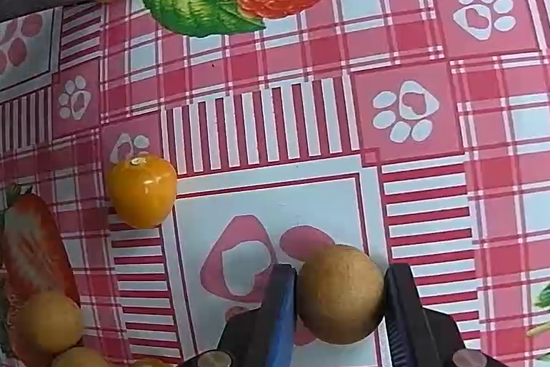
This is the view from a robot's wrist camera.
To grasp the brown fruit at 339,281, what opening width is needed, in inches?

0.8 inches

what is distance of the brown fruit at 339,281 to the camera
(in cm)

10.4 centimeters

